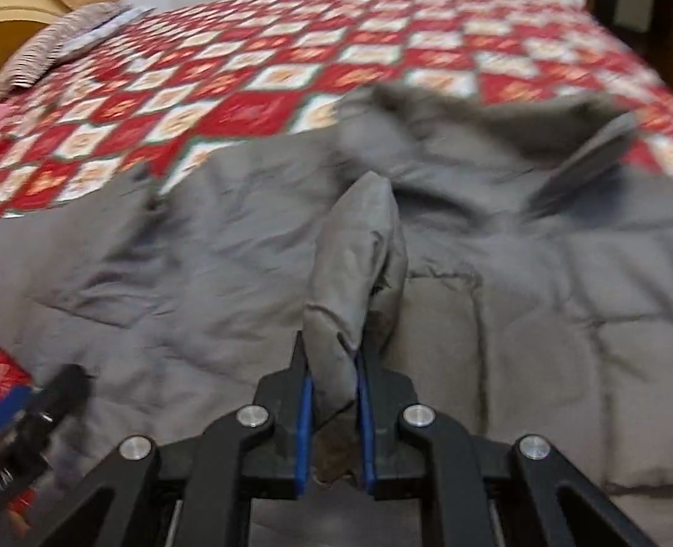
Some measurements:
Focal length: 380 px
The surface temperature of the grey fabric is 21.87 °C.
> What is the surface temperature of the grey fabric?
21.87 °C
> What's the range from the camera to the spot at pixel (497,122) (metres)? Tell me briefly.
Around 0.27 m.
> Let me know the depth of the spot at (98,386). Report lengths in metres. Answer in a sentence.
Its depth is about 0.17 m.
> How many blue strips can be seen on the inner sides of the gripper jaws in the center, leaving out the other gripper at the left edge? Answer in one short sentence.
There are two blue strips on the central gripper's jaws.
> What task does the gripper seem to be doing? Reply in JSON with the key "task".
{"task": "picking up or folding a grey garment"}
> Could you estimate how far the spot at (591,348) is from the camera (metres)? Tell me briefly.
Roughly 0.16 m from the viewpoint.
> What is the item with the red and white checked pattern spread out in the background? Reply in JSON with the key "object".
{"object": "bedspread"}
